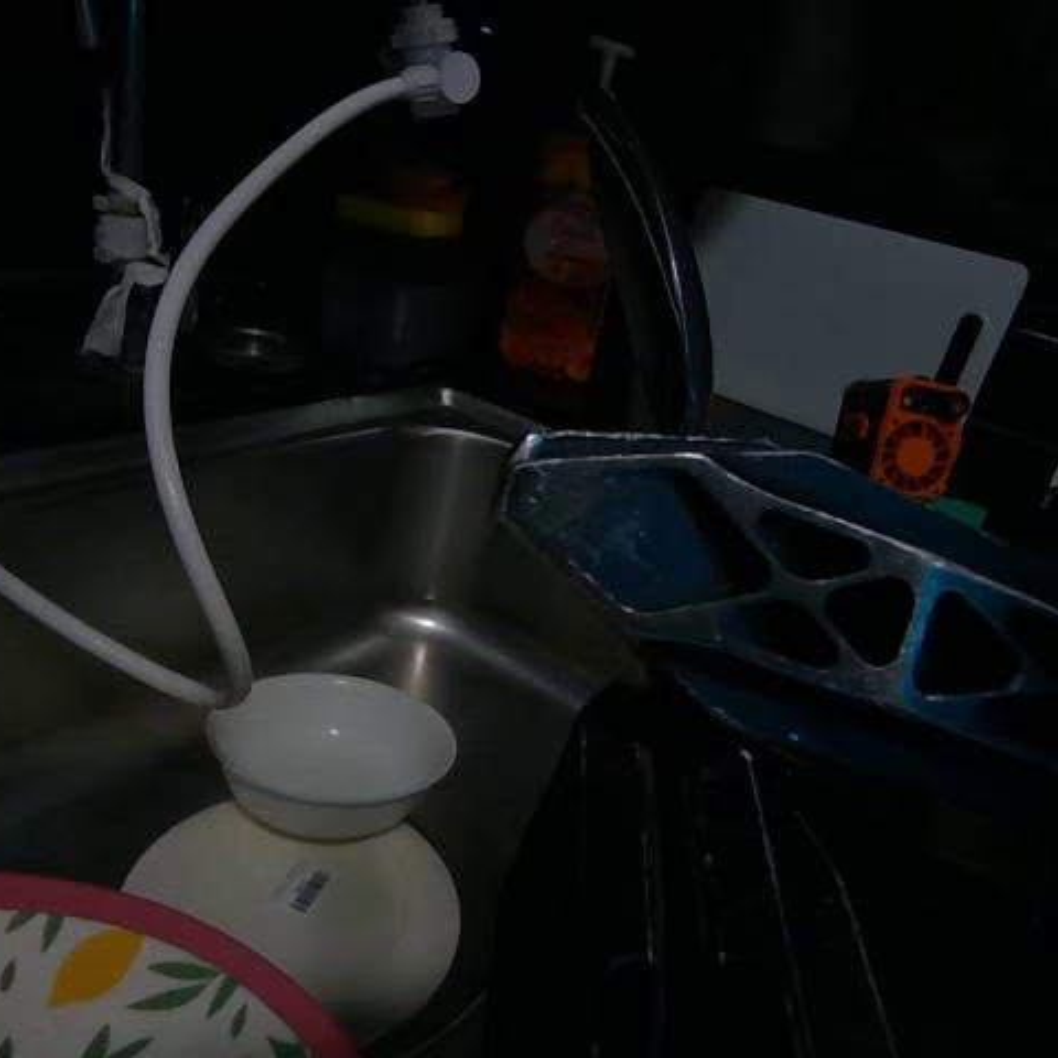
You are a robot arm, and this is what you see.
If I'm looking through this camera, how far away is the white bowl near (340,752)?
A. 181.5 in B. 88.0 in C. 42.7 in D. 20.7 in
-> D
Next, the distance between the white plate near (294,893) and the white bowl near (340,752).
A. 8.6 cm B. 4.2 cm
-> A
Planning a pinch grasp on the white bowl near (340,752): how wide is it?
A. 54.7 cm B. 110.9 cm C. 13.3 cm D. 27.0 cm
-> C
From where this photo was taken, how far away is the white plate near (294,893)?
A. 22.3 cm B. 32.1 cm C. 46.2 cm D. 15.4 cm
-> C
